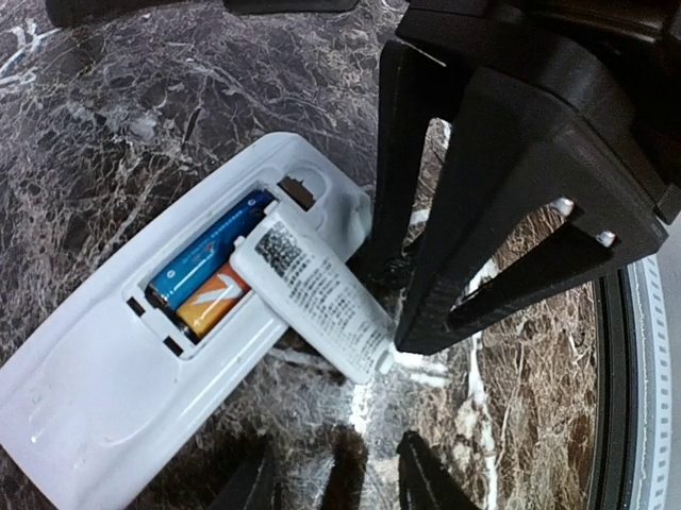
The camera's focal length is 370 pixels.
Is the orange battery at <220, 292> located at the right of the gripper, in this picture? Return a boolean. False
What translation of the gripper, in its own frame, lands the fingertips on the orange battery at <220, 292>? Left: 3.1 cm / up: 4.2 cm / forward: 1.5 cm
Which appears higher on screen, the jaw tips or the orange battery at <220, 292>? The orange battery at <220, 292>
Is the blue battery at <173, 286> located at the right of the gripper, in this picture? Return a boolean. False
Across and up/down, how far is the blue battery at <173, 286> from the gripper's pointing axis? Left: 4.2 cm / up: 4.5 cm
